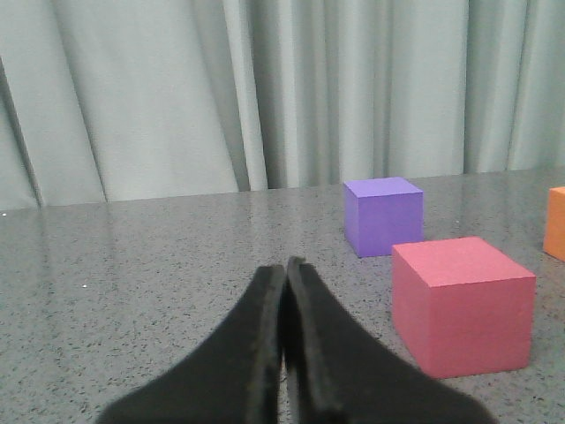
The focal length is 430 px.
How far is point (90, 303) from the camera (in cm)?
35.9
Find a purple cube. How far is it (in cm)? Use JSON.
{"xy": [383, 207], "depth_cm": 39.5}
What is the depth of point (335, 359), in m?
0.07
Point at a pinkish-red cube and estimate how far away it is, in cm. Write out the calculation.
Location: (463, 298)
Endpoints: (392, 307), (532, 307)
Size in pixels = 532 - 392 = 140 px
True size ~ 8.3 cm
Distance = focal length * true size / size in pixels = 430 * 8.3 / 140 = 25.5 cm
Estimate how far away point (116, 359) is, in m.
0.28
